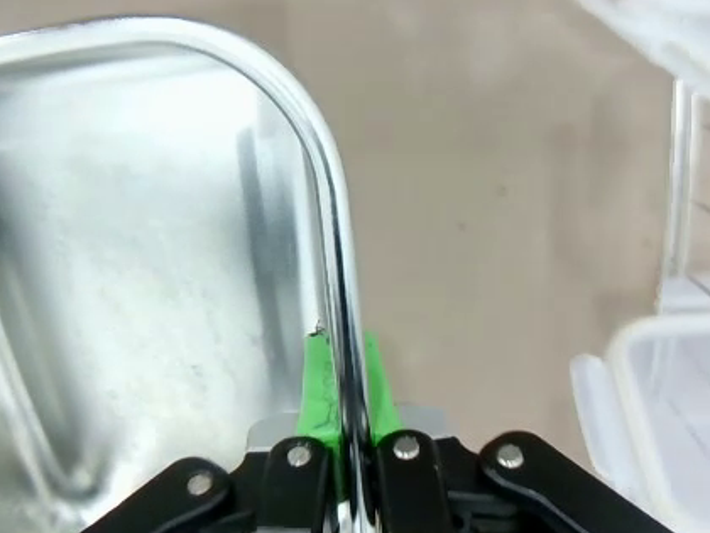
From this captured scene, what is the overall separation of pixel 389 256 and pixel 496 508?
0.22 metres

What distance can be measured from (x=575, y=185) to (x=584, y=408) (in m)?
0.11

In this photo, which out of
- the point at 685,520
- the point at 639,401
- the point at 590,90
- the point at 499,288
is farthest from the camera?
the point at 499,288

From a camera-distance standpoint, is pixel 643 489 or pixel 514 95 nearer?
pixel 643 489

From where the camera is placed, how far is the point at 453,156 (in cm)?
29.2

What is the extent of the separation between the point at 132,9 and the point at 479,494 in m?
0.28

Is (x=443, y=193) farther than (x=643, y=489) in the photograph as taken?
Yes

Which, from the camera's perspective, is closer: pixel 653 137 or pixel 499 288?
pixel 653 137

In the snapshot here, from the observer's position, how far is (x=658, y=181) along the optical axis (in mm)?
283

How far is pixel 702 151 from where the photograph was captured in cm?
27.3

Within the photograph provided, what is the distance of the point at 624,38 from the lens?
0.26 meters

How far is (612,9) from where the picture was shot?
257 millimetres

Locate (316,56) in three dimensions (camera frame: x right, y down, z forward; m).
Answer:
(-0.018, -0.100, 0.283)

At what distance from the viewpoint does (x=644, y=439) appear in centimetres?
22.0

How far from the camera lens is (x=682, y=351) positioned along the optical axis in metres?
0.31

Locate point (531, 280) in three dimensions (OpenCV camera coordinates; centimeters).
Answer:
(9.1, 0.7, 30.9)

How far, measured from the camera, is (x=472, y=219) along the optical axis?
0.30 metres

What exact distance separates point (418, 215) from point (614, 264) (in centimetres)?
10.6

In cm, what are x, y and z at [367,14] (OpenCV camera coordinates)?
(0.6, -11.8, 27.3)

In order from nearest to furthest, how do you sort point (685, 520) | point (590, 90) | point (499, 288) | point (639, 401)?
point (685, 520) → point (639, 401) → point (590, 90) → point (499, 288)

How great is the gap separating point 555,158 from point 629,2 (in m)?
0.09

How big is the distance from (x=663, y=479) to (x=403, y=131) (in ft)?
0.64

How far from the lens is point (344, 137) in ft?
0.97
